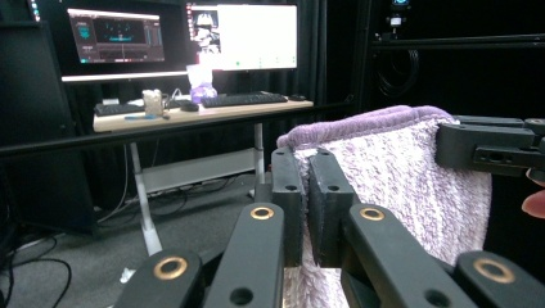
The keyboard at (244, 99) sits 4.9 feet from the camera.
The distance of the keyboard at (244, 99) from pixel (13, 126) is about 3.6 feet.
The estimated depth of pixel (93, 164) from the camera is 5.7 feet.
